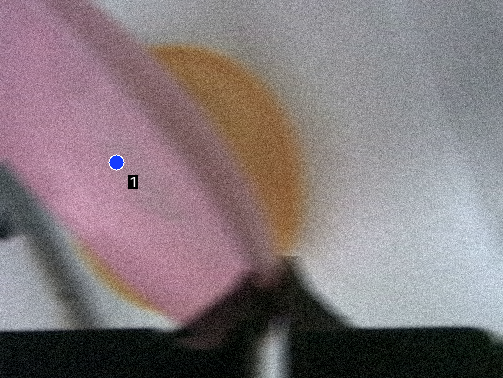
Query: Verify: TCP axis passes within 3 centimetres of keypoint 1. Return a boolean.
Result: false
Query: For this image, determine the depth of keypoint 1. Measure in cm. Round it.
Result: 15 centimetres
